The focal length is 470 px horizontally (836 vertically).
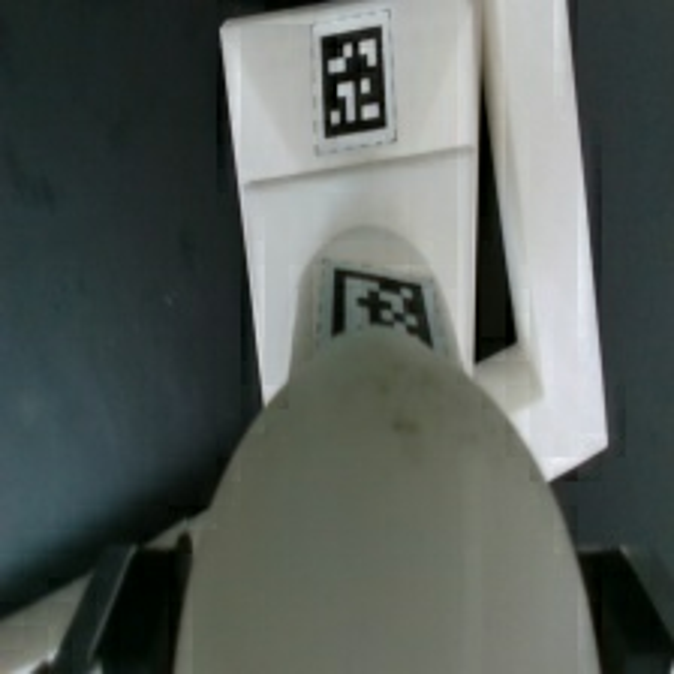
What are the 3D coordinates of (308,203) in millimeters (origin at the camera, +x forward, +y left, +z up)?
(156, 11, 24)

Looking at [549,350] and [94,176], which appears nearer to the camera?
[549,350]

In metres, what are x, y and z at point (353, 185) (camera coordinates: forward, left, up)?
(0.152, -0.004, 0.026)

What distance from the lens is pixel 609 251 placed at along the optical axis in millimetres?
183

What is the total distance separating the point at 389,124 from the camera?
156 millimetres

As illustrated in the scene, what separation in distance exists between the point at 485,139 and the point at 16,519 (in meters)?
0.22

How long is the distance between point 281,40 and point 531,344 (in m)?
0.10

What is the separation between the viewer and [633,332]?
189mm

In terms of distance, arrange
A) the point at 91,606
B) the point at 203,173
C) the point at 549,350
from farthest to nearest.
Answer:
the point at 203,173 → the point at 549,350 → the point at 91,606

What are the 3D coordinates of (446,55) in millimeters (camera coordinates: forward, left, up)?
(153, -34, 50)

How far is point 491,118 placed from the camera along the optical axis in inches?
6.17

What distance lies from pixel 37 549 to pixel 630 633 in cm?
22.8

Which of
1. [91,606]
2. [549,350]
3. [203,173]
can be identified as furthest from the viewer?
[203,173]

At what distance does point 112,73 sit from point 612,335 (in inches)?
7.81

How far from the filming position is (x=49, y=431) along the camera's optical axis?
0.660ft

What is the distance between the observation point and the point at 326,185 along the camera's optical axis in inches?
6.15

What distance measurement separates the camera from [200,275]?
0.613ft

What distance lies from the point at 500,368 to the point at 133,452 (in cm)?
15.0

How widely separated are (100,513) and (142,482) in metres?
0.02

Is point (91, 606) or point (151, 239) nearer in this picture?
point (91, 606)

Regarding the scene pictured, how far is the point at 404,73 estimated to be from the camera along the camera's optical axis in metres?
0.15

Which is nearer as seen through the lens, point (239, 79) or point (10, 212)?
point (239, 79)

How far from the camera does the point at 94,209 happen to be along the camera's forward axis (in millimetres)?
183
